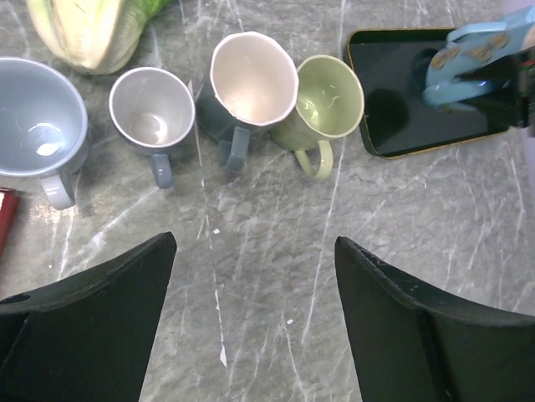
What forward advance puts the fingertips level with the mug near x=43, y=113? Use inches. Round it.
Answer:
Approx. 6 in.
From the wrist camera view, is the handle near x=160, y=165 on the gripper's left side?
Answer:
Yes.
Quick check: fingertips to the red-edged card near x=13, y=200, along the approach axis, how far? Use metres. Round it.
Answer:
Approx. 0.10 m.
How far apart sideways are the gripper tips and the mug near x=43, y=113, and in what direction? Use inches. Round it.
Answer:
Left: 8 in.
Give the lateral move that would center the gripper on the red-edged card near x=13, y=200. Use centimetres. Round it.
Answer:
Left: 22 cm.
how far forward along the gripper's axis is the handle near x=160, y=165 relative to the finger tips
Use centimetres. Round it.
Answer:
Approx. 13 cm.
